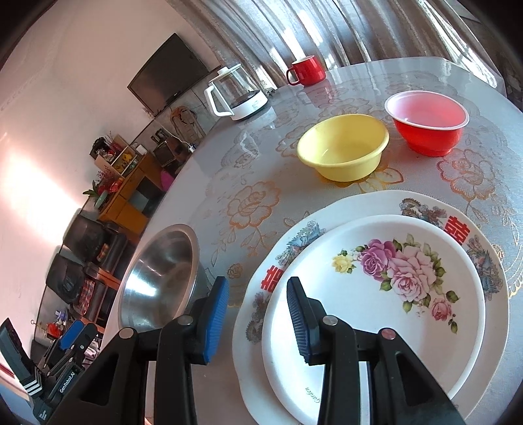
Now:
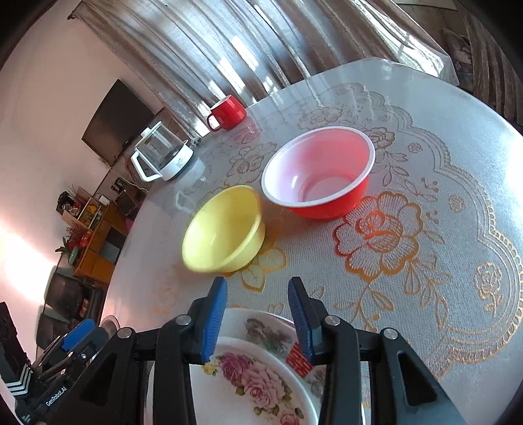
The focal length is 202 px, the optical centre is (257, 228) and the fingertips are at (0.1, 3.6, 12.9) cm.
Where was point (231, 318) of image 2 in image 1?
[385, 199]
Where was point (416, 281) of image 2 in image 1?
[497, 208]
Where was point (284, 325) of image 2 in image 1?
[438, 201]
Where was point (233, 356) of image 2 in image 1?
[379, 245]
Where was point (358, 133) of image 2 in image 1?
[454, 101]
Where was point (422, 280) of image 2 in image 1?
[500, 208]
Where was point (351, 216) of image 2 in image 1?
[447, 158]
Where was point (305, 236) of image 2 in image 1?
[414, 164]
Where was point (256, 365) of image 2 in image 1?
[405, 252]
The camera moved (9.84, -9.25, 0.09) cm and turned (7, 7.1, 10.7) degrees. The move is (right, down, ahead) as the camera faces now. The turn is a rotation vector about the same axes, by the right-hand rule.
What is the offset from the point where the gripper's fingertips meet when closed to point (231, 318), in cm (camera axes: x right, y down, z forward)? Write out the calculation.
Same point in image 1: (385, 199)
Lens distortion: too large to triangulate
Depth by eye ≈ 14.6 cm
Right of the camera ≈ -2.0 cm
Down from the camera ≈ 7.0 cm
Offset = (right, down, depth) - fingertips = (-2.0, 7.0, 14.6) - (0.1, 3.6, 12.9) = (-2.1, 3.4, 1.7) cm
Between the fingers? no
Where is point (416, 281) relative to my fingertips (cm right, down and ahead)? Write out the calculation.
Same point in image 1: (497, 208)
Lens distortion: too large to triangulate
Depth by eye ≈ 11.6 cm
Right of the camera ≈ 12.4 cm
Down from the camera ≈ 4.1 cm
Offset = (right, down, depth) - fingertips = (12.4, 4.1, 11.6) - (0.1, 3.6, 12.9) = (12.3, 0.5, -1.3) cm
Between the fingers? no
